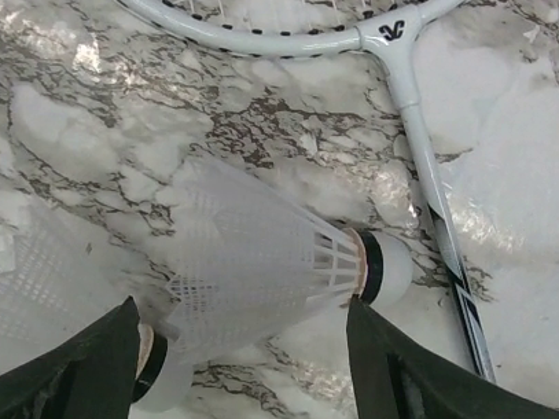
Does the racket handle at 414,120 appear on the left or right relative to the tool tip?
right
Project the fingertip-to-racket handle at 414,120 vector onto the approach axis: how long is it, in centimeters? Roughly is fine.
7
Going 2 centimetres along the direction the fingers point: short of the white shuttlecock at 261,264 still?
Yes
